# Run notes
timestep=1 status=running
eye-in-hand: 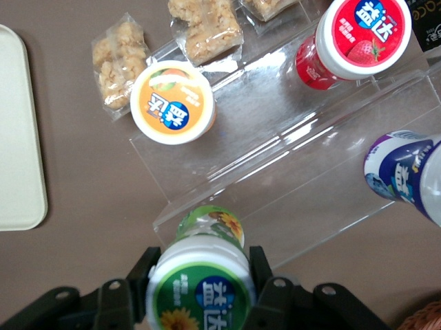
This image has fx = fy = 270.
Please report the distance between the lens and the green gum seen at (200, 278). 11.9 centimeters
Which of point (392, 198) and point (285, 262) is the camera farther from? point (285, 262)
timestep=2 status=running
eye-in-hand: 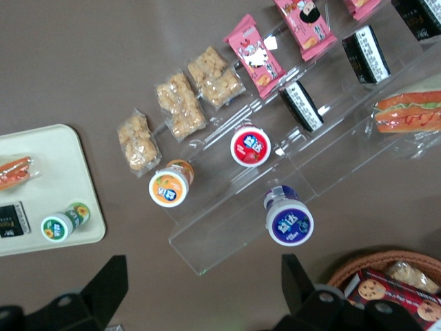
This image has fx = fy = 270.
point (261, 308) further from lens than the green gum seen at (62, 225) yes
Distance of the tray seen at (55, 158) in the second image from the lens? 56.4 centimeters
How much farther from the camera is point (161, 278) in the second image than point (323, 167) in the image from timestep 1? 41.5 centimeters
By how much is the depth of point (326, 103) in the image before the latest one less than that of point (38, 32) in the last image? 18.2 centimeters
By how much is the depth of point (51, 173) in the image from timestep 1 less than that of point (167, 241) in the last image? 23.3 centimeters
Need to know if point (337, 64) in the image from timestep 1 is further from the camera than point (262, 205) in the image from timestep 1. no
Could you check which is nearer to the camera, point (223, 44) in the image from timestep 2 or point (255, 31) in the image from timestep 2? point (255, 31) in the image from timestep 2
